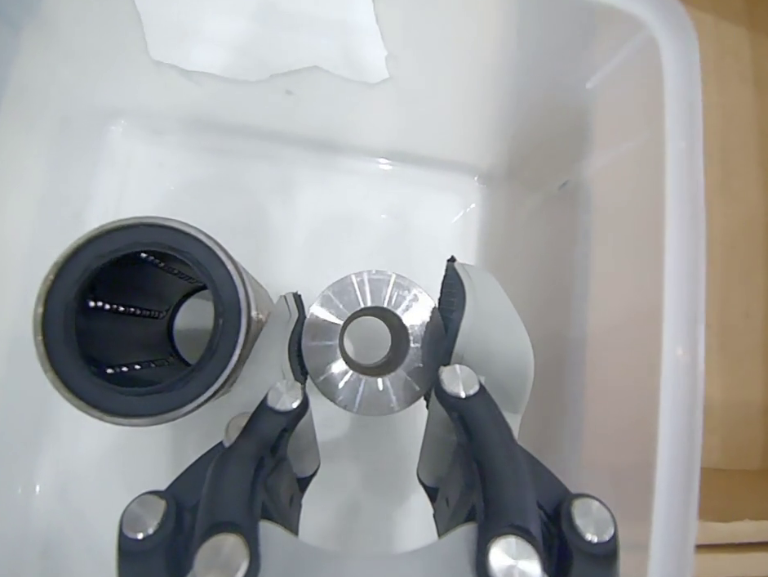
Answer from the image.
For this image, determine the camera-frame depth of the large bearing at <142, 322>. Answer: 0.129 meters
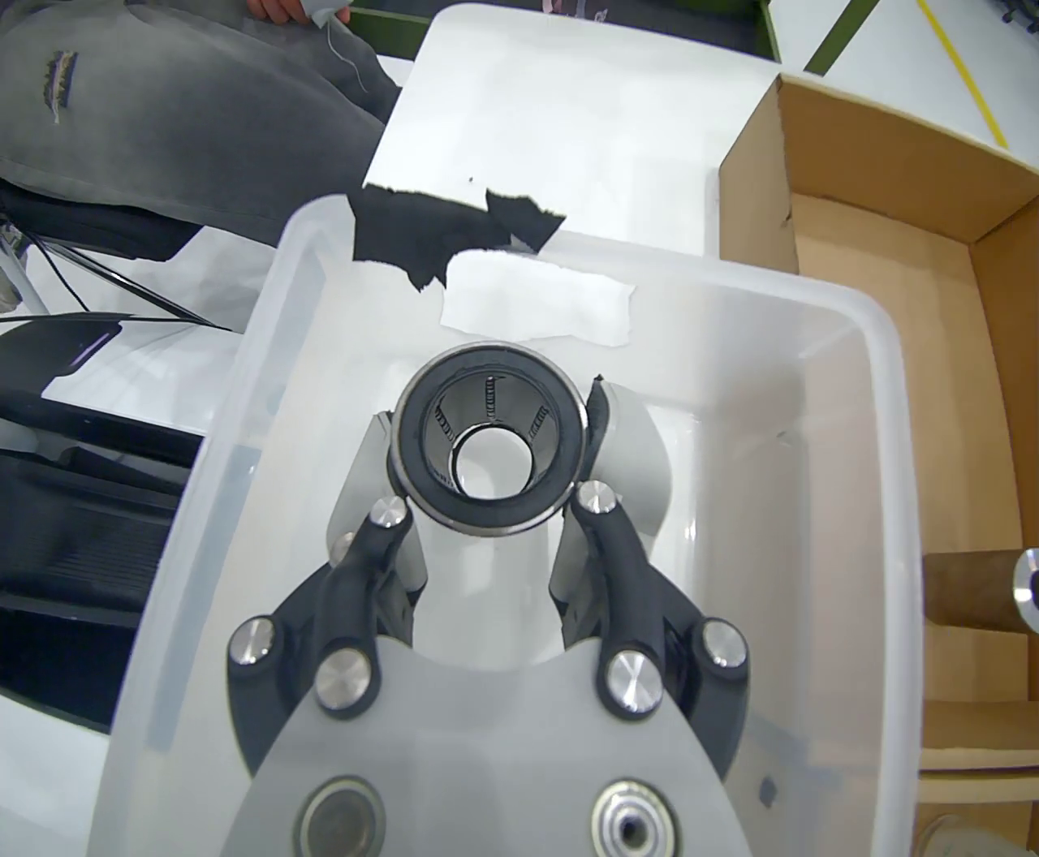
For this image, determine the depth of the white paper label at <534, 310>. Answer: 0.155 meters
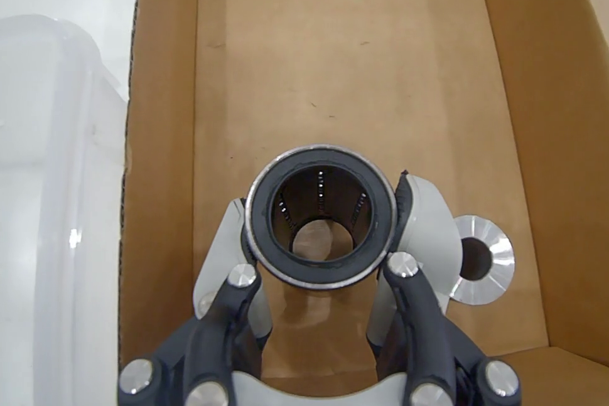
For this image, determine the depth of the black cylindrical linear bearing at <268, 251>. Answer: 0.100 meters
